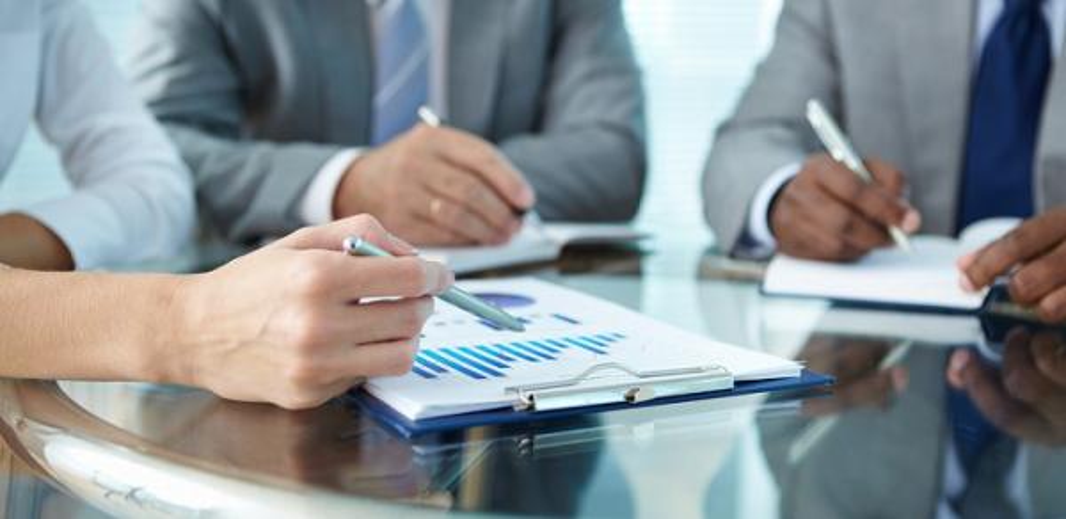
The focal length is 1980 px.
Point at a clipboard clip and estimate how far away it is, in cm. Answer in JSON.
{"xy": [619, 386], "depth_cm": 92.5}
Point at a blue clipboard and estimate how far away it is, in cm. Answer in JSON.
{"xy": [564, 413], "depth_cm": 91.4}
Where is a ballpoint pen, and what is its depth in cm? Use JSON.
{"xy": [446, 294], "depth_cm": 94.2}
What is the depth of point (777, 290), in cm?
131.0
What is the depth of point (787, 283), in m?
1.31
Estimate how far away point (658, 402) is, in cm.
94.0
